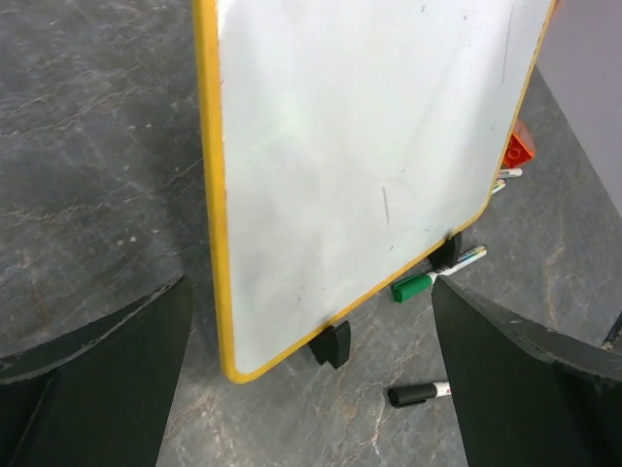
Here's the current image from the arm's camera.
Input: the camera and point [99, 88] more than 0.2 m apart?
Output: yes
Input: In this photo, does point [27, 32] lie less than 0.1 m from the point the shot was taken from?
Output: no
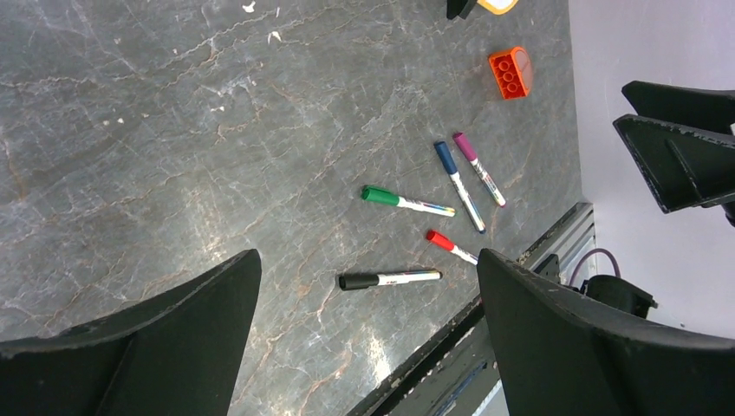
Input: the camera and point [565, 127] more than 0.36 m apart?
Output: yes
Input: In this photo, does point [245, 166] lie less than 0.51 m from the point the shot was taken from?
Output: yes
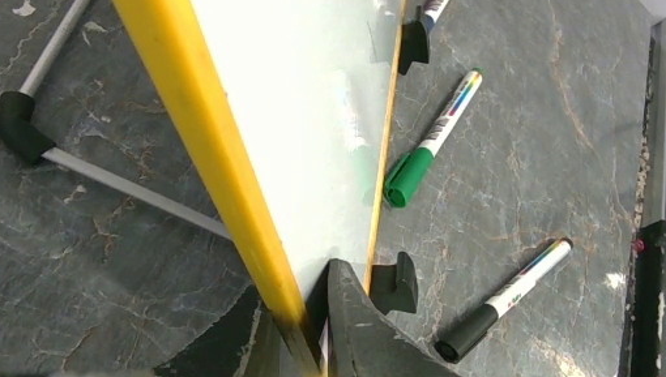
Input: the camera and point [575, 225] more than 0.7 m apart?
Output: no
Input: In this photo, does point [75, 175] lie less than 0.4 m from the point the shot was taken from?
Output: yes
